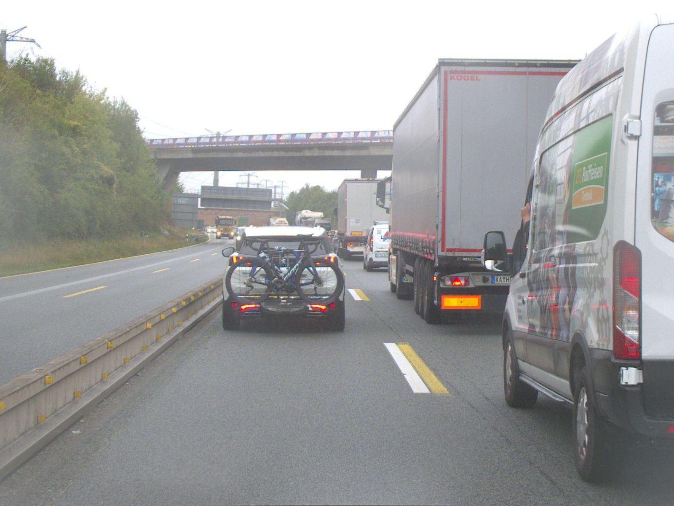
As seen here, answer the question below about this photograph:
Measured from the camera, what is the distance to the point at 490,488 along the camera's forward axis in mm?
8646

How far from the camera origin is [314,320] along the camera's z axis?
2101cm

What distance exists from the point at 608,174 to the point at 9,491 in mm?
3885

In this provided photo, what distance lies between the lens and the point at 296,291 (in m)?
19.9

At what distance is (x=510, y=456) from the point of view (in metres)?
9.88

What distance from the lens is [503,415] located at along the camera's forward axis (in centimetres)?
1222

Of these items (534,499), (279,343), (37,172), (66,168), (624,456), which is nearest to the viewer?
(624,456)

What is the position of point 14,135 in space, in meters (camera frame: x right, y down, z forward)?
(-15.41, -5.57, 68.84)

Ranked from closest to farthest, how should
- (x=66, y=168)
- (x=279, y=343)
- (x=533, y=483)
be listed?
(x=533, y=483)
(x=279, y=343)
(x=66, y=168)

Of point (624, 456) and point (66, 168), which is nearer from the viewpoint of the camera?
point (624, 456)

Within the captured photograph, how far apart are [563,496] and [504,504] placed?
0.34m

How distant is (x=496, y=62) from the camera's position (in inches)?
808

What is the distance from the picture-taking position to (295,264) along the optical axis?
20.5 metres

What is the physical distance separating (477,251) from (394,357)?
3.64 metres

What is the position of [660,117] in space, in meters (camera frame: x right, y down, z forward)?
(1.70, -0.70, 7.57)

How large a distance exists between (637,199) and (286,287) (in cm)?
1256

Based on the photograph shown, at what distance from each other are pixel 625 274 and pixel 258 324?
40.7 feet

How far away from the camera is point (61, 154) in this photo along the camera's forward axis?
2803 inches

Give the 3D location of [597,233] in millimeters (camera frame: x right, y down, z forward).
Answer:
(1555, -115, 8611)

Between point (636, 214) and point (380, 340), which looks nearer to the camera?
point (636, 214)

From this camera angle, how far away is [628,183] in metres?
7.77

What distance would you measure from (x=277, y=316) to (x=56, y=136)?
5418 centimetres

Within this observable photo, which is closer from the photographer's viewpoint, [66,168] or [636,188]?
[636,188]
